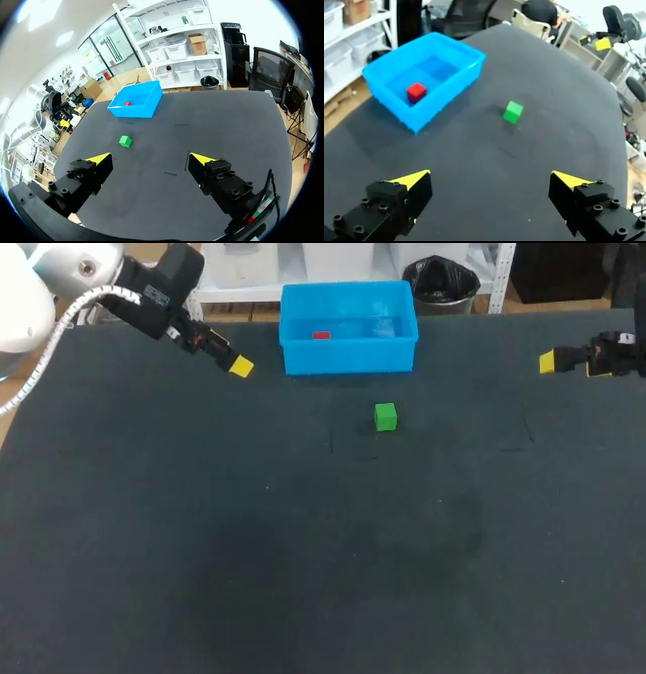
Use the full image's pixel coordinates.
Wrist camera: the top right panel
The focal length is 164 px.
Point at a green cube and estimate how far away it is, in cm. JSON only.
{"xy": [513, 110], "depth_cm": 32.9}
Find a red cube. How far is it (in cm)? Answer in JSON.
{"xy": [416, 90], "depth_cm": 29.4}
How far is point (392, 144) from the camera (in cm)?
24.5
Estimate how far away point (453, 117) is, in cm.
31.5
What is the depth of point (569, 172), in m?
0.299
